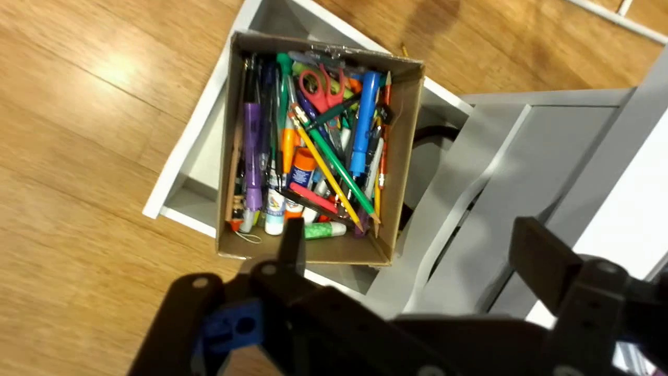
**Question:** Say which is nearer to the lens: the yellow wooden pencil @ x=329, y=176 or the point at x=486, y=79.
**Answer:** yellow wooden pencil @ x=329, y=176

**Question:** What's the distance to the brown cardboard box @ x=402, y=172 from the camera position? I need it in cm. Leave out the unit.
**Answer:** 43.5

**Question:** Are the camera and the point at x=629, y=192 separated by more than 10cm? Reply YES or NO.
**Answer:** YES

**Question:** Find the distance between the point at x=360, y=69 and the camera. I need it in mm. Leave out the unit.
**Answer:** 445

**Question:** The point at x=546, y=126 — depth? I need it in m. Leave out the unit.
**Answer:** 0.371

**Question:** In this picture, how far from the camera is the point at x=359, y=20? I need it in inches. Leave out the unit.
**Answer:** 35.8

